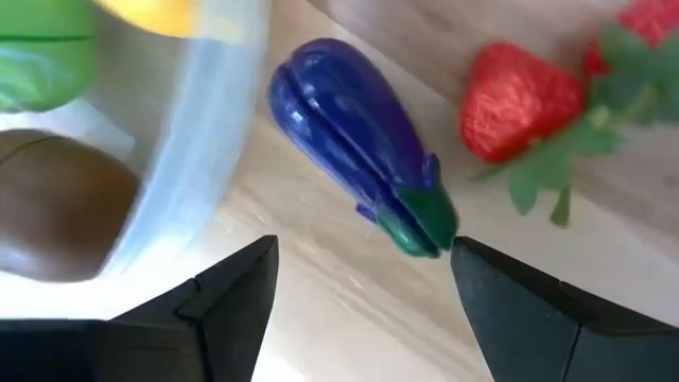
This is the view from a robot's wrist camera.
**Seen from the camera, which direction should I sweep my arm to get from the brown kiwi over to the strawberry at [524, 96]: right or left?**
right

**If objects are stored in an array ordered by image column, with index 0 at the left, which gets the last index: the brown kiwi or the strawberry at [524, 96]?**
the strawberry

